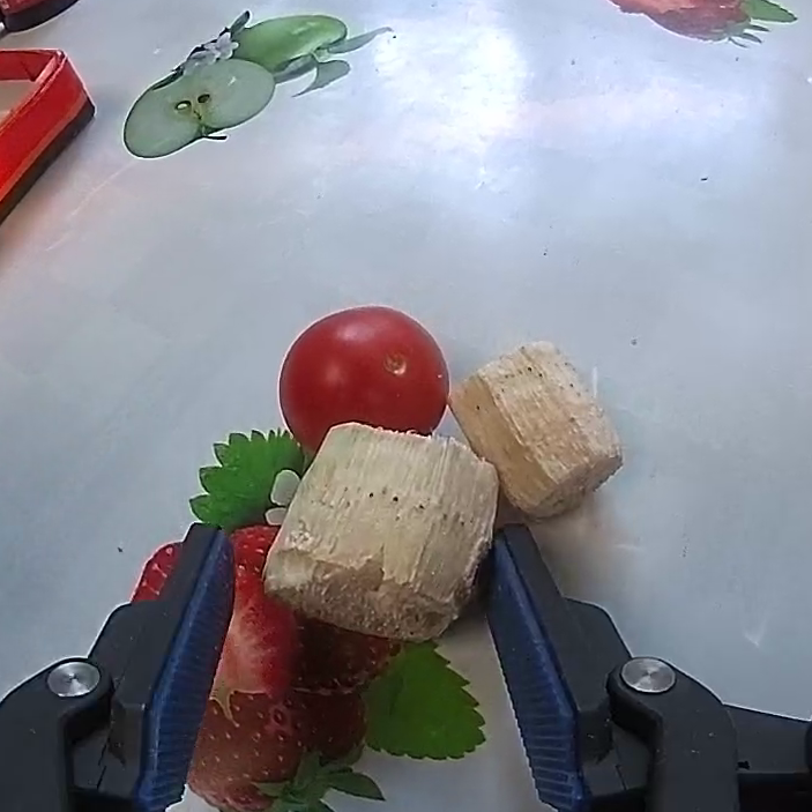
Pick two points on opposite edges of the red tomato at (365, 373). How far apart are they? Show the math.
Real size ≈ 3.0 cm
Endpoints: (280, 387), (443, 362)
Size in pixels = √((443 - 280)² + (387 - 362)²) = 165 px
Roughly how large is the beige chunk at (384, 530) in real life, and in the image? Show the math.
Real size ≈ 3.3 cm
Endpoints: (349, 627), (420, 436)
Size in pixels = √((420 - 349)² + (627 - 436)²) = 204 px
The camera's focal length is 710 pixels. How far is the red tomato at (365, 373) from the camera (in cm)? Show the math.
Depth = focal length · real size / size in pixels = 710 · 3.0 / 165 = 12.9 cm
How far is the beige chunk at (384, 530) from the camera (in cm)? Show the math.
Depth = focal length · real size / size in pixels = 710 · 3.3 / 204 = 11.5 cm
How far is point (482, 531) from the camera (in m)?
0.11
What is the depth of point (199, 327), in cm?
17.7
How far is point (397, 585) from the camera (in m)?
0.10
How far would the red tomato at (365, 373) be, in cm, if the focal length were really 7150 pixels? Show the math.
Depth = focal length · real size / size in pixels = 7150 · 3.0 / 165 = 130.0 cm
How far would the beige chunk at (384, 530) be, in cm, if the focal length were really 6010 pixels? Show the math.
Depth = focal length · real size / size in pixels = 6010 · 3.3 / 204 = 97.2 cm
